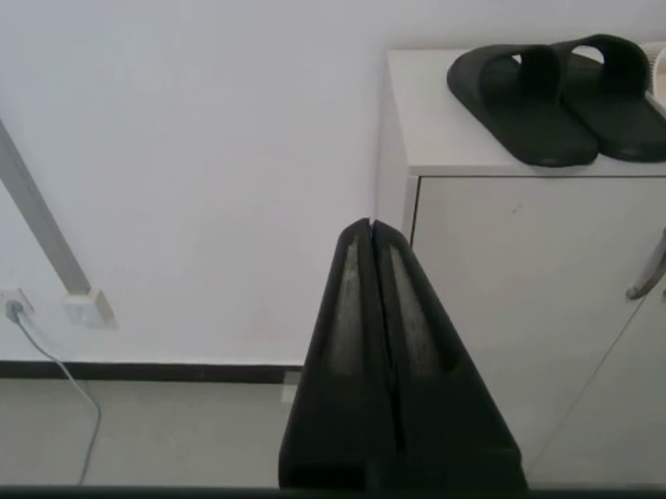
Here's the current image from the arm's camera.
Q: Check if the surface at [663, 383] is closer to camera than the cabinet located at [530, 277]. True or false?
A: False.
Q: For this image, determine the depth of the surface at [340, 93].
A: About 65 cm.
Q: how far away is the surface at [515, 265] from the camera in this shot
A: The surface at [515, 265] sits about 45 cm away.
